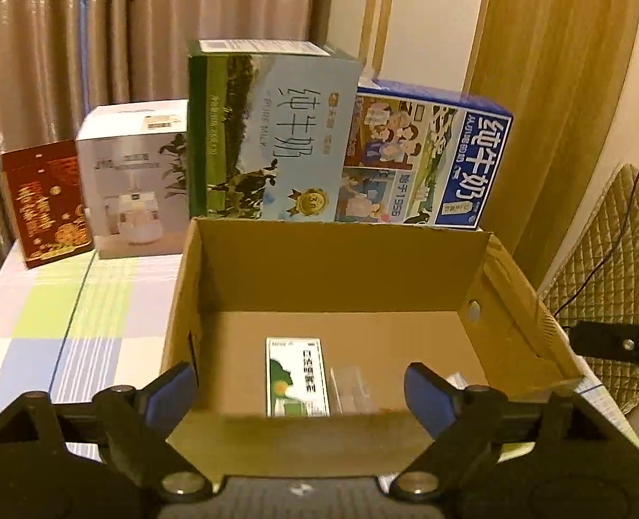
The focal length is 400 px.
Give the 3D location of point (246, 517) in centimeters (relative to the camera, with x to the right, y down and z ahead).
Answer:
(-1.1, 3.9, 5.0)

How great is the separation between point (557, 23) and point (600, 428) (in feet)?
2.65

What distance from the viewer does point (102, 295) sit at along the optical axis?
1.460 feet

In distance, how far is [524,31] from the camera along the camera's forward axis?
573 millimetres

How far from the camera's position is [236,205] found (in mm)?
510

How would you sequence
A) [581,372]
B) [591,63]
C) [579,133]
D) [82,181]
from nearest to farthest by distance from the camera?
[581,372]
[82,181]
[591,63]
[579,133]

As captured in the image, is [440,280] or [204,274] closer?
[204,274]

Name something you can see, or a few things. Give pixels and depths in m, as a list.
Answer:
- small green-and-white carton (297, 376): 0.365 m
- checked tablecloth (44, 317): 0.396 m
- open cardboard box (333, 275): 0.440 m

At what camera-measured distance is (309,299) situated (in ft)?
1.51

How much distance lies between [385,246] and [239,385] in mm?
210

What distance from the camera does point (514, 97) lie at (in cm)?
65.7

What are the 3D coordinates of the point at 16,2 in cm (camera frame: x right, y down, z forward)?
(-96.9, -85.6, 80.7)

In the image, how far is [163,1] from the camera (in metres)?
1.02

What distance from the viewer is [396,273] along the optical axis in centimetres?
45.0

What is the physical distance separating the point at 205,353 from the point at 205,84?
29.2 centimetres

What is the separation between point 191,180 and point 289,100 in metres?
0.15

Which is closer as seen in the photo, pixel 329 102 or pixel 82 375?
pixel 82 375

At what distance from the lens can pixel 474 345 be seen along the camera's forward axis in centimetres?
46.0
